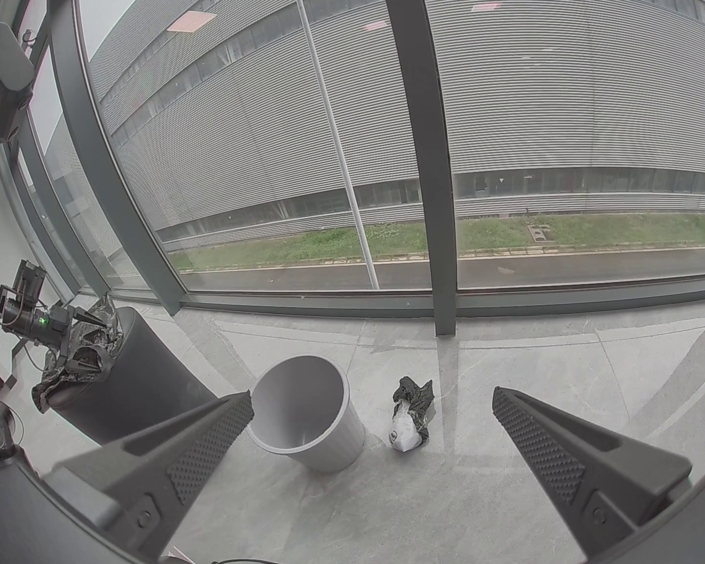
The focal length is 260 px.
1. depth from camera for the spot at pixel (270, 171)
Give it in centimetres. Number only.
74.2
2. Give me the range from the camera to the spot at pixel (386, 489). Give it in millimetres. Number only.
488
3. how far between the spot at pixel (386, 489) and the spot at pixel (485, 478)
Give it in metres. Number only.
0.220
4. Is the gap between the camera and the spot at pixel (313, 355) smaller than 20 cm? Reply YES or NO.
NO
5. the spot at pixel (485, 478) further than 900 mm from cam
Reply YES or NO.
NO
